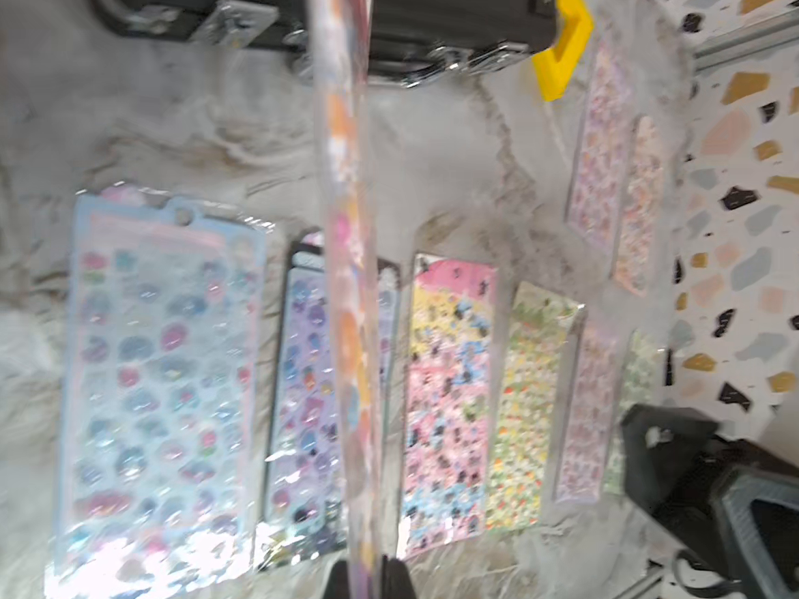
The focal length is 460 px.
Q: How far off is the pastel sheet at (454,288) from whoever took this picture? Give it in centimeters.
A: About 36.4cm.
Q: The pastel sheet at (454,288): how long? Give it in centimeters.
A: About 21.5cm.
